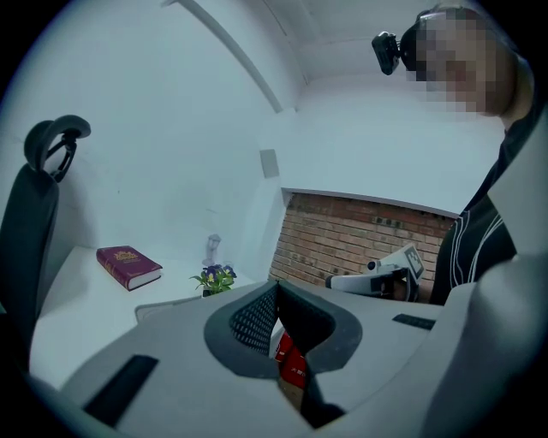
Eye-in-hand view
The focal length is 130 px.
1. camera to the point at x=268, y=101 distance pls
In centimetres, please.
Maybe 88.0 centimetres.
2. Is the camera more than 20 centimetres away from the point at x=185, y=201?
Yep.
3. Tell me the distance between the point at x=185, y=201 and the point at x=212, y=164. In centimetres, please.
Looks like 25.1 centimetres.
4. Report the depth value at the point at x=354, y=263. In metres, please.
Maybe 0.763 metres.
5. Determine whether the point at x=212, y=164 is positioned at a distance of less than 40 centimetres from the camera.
Nope.
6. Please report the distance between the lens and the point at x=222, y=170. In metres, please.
Maybe 0.706 metres.
